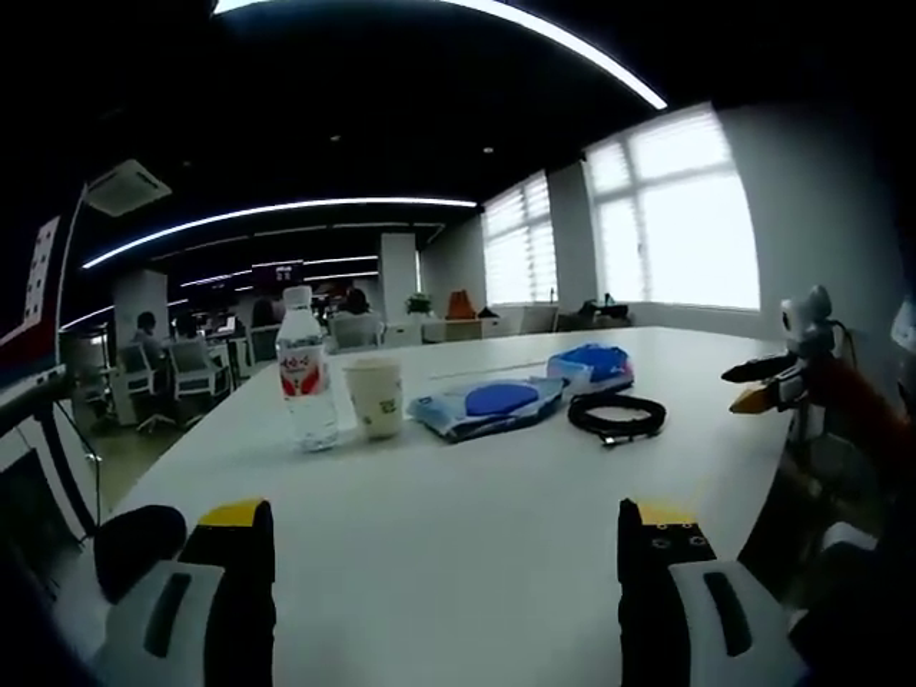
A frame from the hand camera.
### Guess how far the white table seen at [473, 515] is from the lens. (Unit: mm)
about 195 mm

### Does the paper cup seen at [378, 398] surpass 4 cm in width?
yes

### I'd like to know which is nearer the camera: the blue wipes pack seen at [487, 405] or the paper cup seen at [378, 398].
the paper cup

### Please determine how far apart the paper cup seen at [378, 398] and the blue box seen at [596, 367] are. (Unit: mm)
about 319 mm

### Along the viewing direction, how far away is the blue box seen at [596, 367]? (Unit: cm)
about 42.7 cm

